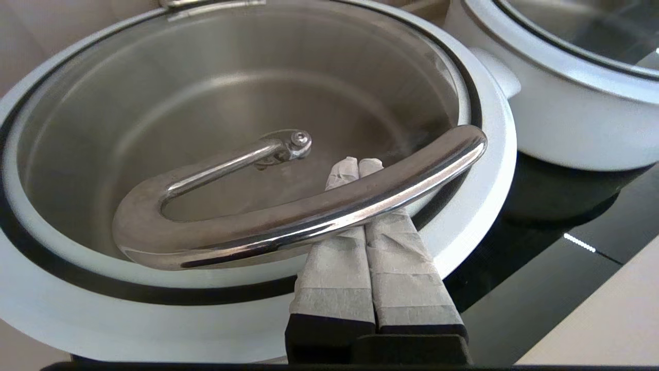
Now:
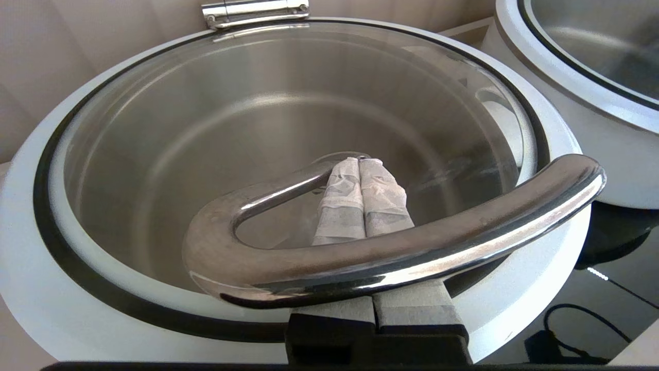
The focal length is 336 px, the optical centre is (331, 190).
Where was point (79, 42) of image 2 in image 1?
[26, 23]
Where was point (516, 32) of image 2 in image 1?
[476, 0]
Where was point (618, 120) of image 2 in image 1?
[573, 83]
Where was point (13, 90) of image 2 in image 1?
out of view
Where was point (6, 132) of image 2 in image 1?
out of view
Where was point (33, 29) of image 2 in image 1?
out of view
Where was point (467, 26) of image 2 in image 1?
[438, 0]
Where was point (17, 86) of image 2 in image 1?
out of view
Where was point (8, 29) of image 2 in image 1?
out of view
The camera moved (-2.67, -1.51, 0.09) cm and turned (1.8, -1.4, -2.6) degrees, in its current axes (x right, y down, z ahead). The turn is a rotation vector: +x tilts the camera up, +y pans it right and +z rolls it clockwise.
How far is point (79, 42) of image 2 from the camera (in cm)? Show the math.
Same point in image 1: (26, 23)
Lens distortion: small
Corrected for the turn = (26, 23) rotated by (-1.8, 1.4, 2.6) degrees = (52, 26)
Shift in x = 52 − 79 = -27 px
Pixels from centre = 52 − 331 = -279 px
Depth = (focal length × move right − pixels from centre × move ahead) ÷ shift = (336 × (-2.67) − (-279) × 0.09) ÷ (-27) = (-897.12 − (-25.11)) ÷ (-27) = -872.01 ÷ (-27) = 32.3 cm
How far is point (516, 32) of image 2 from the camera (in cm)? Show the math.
Same point in image 1: (476, 0)
Lens distortion: small
Corrected for the turn = (476, 0) rotated by (-1.8, 1.4, 2.6) degrees = (492, 19)
Shift in x = 492 − 516 = -24 px
Pixels from centre = 492 − 331 = 161 px
Depth = (focal length × move right − pixels from centre × move ahead) ÷ shift = (336 × (-2.67) − 161 × 0.09) ÷ (-24) = (-897.12 − 14.49) ÷ (-24) = -911.61 ÷ (-24) = 38.0 cm
